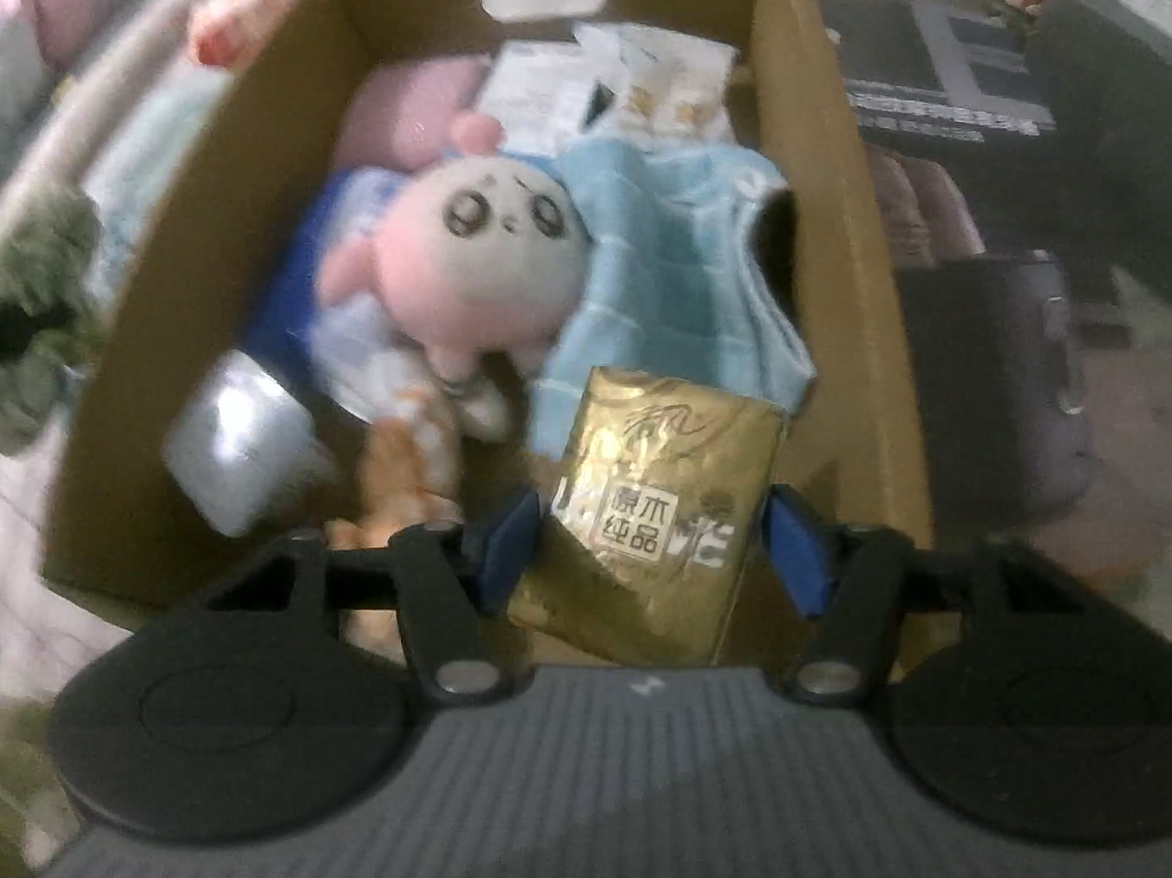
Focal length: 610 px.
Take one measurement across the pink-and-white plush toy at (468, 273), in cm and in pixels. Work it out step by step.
Real size ≈ 8.6 cm
Opposite edges: (408, 336), (556, 182)
Size in pixels = √((556 − 408)² + (336 − 182)²) = 214 px
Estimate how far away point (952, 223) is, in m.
0.368
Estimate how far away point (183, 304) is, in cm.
21.5
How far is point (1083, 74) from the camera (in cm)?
62.8
